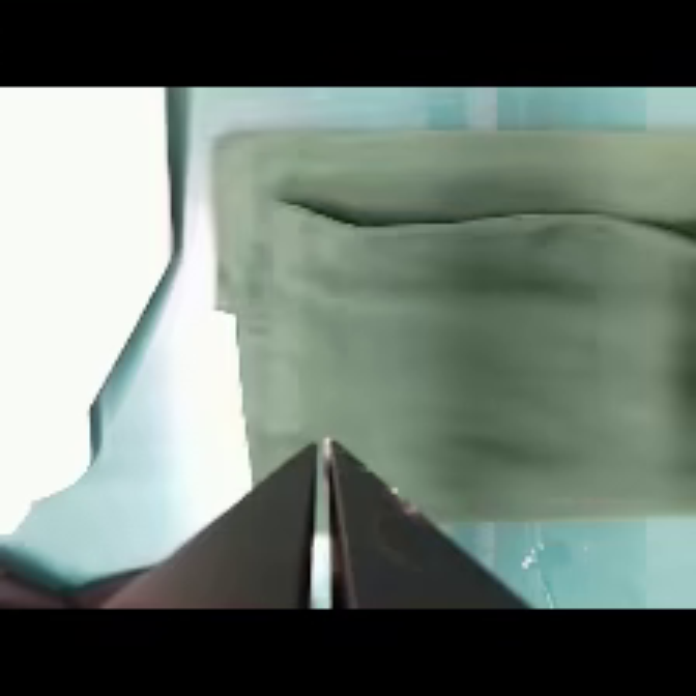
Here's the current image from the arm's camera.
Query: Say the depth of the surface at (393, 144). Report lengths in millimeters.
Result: About 373 millimeters
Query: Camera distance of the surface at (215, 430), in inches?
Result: About 16.4 inches
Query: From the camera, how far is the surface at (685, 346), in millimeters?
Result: About 378 millimeters
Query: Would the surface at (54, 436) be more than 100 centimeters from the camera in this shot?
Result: Nope
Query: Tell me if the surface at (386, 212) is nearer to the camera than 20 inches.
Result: Yep
